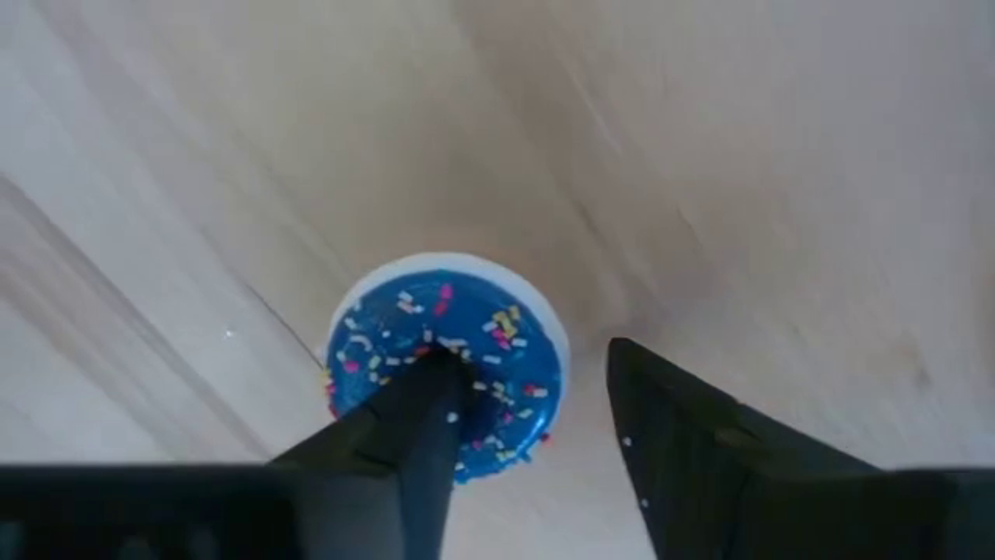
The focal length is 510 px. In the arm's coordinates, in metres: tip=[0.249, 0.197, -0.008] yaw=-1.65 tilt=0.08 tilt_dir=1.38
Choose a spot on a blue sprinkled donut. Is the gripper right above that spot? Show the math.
Blue sprinkled donut: pixel (476, 324)
Where the gripper would land: (547, 368)
Gap right in the picture ≈ -0.013 m
Gap up in the picture ≈ 0.020 m
Picture right, in the arm's axes = (cos(yaw), sin(yaw)) = (cos(-1.65), sin(-1.65)) = (-0.079, -0.997)
Picture up, in the arm's axes = (-sin(yaw), cos(yaw)) = (0.997, -0.079)
Move = gap right × picture right + gap up × picture up = -0.013 × (-0.079, -0.997) + 0.020 × (0.997, -0.079) = (0.021, 0.011) m
Target = tip + move = (0.249, 0.197) + (0.021, 0.011) = (0.270, 0.208) m
Length of the move = √(0.021² + 0.011²) = 0.024 m
Lined up (within 0.02 m)? 0.024 ≥ 0.02, so no
